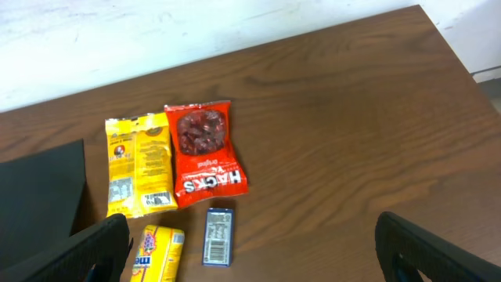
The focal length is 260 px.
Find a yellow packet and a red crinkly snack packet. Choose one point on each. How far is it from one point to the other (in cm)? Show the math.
Yellow packet: at (139, 152), depth ~ 40.1 cm
Red crinkly snack packet: at (211, 175), depth ~ 38.7 cm
Difference across the image ~ 12.1 cm
Depth difference = 40.1 - 38.7 = 1.4 cm
Total distance = sqrt(difference across the image**2 + depth difference**2) = sqrt(12.1**2 + 1.4**2) = 12.2 cm
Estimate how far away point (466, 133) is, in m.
0.41
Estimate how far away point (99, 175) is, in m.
0.42
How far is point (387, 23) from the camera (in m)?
0.50
